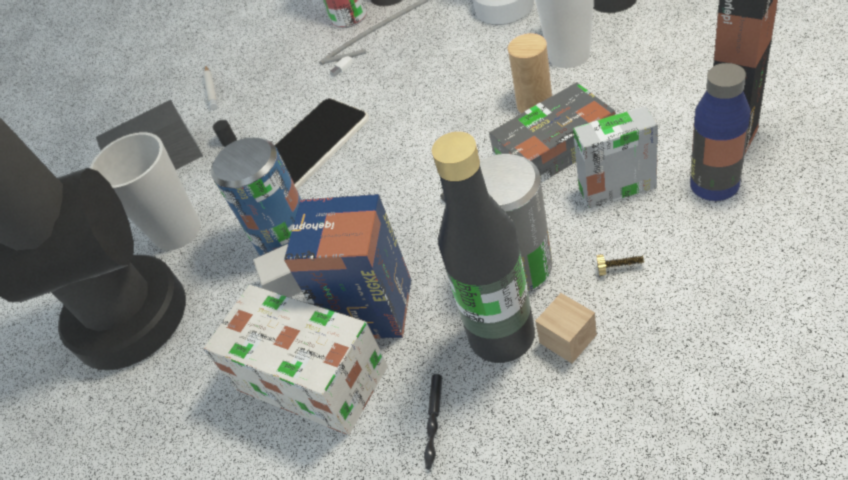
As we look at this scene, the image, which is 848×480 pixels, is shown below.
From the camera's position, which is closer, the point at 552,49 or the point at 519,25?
the point at 552,49

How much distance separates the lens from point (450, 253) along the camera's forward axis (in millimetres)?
560

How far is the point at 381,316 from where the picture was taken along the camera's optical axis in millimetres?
673

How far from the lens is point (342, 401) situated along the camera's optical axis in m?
0.623

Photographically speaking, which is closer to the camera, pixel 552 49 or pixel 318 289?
pixel 318 289

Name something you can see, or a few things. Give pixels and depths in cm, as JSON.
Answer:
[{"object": "box", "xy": [298, 357], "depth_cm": 61.9}]

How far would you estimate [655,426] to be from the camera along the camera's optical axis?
1.951 feet

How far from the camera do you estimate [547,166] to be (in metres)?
0.771

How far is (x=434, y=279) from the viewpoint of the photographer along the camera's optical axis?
2.407ft

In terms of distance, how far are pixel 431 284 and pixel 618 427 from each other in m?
0.222

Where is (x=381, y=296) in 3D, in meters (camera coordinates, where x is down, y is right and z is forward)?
(0.048, -0.036, 0.649)

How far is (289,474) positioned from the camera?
0.636m

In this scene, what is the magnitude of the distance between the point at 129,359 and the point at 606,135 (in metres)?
0.498

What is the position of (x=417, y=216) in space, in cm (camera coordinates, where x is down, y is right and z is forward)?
(-2.4, -0.7, 79.1)

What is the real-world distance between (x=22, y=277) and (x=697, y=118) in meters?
0.597

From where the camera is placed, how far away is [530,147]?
0.763 m

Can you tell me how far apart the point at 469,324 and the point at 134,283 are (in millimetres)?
335

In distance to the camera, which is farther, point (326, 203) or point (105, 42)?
point (105, 42)
